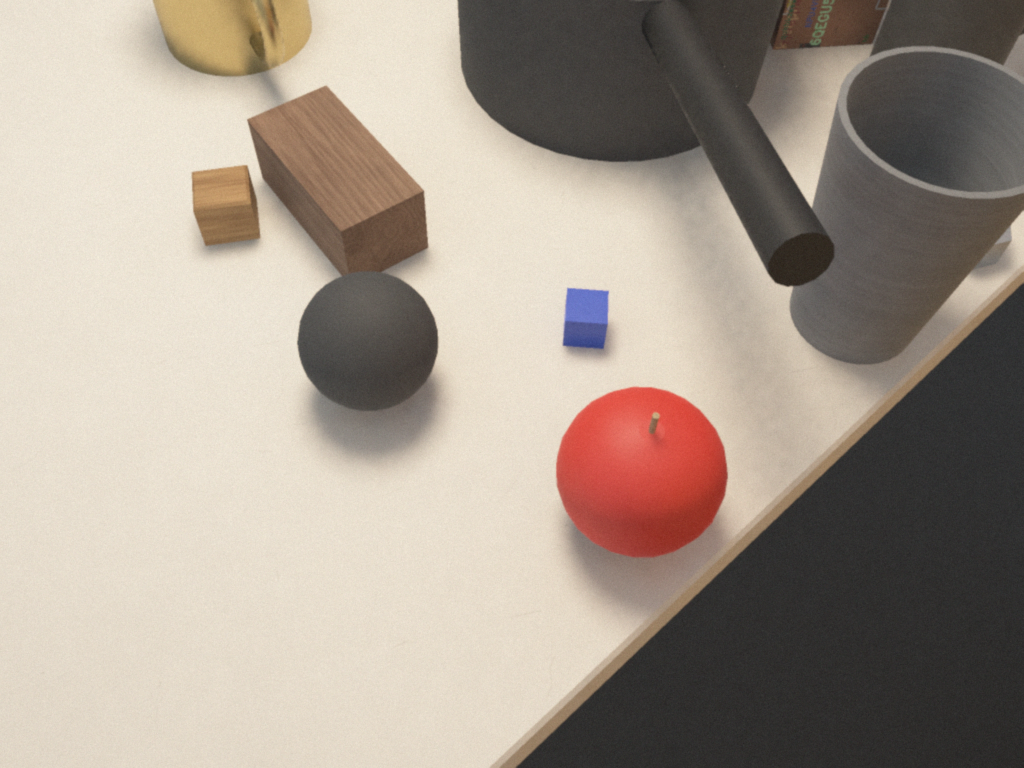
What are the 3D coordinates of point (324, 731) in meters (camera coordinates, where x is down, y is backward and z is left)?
(0.121, -0.336, 0.065)

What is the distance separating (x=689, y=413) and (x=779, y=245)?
7.3cm

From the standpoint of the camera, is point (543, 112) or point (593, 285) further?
point (543, 112)

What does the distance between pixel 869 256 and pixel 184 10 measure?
1.172 ft

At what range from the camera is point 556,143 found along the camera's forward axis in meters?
0.493

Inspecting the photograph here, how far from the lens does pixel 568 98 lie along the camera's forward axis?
1.529 ft

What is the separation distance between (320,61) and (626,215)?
0.645 feet

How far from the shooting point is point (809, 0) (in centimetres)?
52.2

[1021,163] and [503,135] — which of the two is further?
[503,135]

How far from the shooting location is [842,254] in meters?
0.378

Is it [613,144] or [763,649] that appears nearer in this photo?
[613,144]

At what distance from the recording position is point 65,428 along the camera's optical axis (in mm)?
402

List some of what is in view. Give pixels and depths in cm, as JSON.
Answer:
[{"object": "cup", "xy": [900, 215], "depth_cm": 34.3}, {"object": "cube", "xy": [225, 205], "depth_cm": 43.9}]

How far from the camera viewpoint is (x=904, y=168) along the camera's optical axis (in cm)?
40.9

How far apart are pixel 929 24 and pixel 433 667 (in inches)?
15.19

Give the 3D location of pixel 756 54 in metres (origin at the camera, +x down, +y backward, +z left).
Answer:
(-0.163, -0.478, -0.121)

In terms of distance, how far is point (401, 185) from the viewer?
431mm

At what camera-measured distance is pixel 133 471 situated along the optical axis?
39.1cm
